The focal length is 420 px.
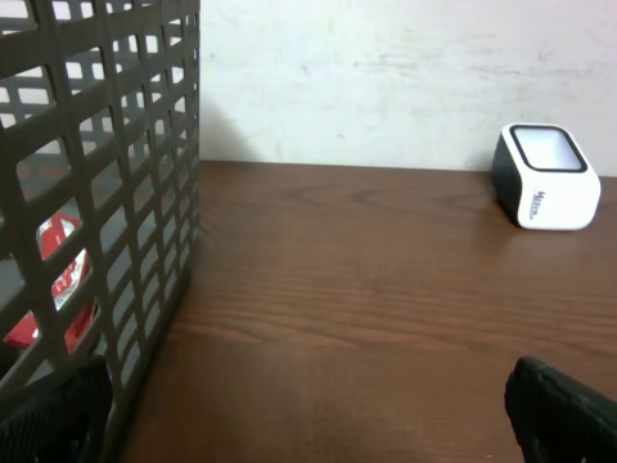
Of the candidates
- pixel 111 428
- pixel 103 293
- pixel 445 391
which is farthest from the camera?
pixel 445 391

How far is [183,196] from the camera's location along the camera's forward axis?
31.9 centimetres

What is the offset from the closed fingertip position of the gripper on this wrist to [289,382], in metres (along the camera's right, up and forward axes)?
(-0.012, -0.072, 0.198)

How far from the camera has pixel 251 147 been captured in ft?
2.005

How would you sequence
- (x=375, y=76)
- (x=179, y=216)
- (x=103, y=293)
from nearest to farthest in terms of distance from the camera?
(x=103, y=293), (x=179, y=216), (x=375, y=76)

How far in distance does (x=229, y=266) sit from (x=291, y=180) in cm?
20.2

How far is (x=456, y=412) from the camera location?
10.90 inches

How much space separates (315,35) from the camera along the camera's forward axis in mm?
528

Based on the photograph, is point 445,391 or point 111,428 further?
point 445,391

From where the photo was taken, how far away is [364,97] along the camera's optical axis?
22.32 inches

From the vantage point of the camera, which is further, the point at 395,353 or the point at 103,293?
the point at 395,353

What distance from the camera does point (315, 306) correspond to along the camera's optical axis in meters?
0.361

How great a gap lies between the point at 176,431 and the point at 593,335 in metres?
0.328

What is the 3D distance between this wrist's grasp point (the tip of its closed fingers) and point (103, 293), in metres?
0.140

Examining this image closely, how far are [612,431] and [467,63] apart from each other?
559 millimetres

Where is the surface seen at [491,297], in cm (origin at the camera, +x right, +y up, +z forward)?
(16.5, -6.0, 37.5)

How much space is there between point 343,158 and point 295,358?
0.369 m

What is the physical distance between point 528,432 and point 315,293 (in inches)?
11.43

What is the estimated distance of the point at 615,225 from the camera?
488 mm

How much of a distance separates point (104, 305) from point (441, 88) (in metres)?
0.505

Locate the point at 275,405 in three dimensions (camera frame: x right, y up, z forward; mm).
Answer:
(-22, -116, 278)

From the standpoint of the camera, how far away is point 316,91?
0.565 m

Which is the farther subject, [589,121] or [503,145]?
[589,121]

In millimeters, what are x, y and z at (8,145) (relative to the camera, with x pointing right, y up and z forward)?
(-87, 25, 120)

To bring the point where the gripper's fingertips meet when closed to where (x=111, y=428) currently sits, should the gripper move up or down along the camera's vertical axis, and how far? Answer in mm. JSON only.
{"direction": "down", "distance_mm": 79}

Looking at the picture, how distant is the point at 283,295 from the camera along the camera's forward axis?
371mm

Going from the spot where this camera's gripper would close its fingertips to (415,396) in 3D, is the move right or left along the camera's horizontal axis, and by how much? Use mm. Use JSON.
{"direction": "right", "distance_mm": 75}
